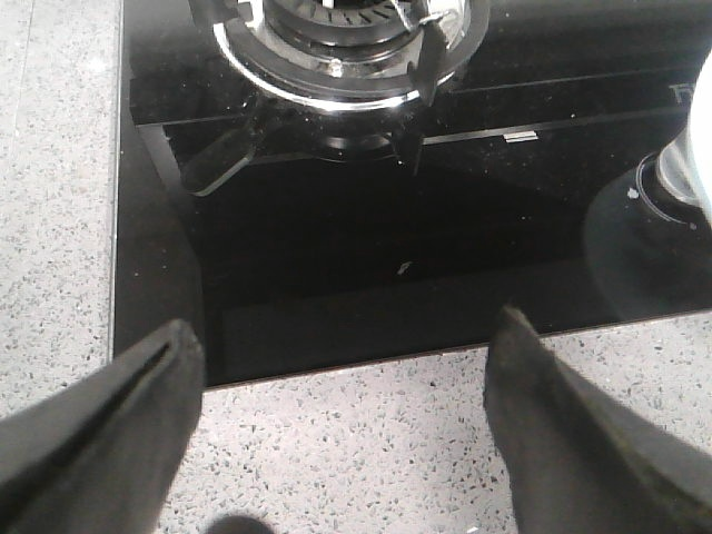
range to the spot at [680, 237] (cm)	29.9
viewer distance to the spot at [609, 292] (cm)	28.3
sensor-to-spot at [518, 348] distance (cm)	10.2
spatial distance the spot at [482, 65] to the spot at [485, 455] (cm)	24.0
